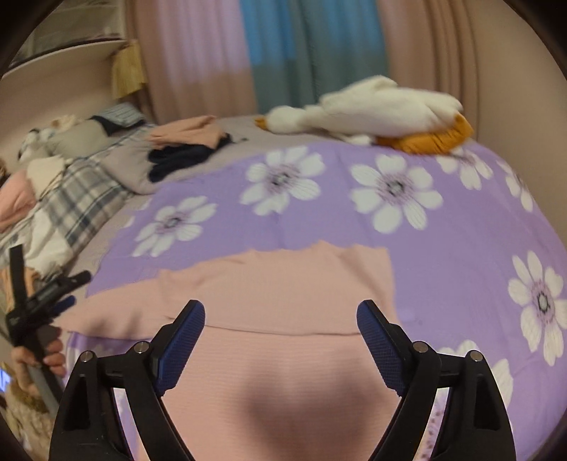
| the plush duck near (368, 110) camera depth | 20 inches |
| point (383, 132) distance to camera | 22 inches |
| farther from camera (point (156, 345) vs point (116, 336)) | Point (116, 336) |
| range offset point (361, 290) behind point (234, 421) | 5 inches |
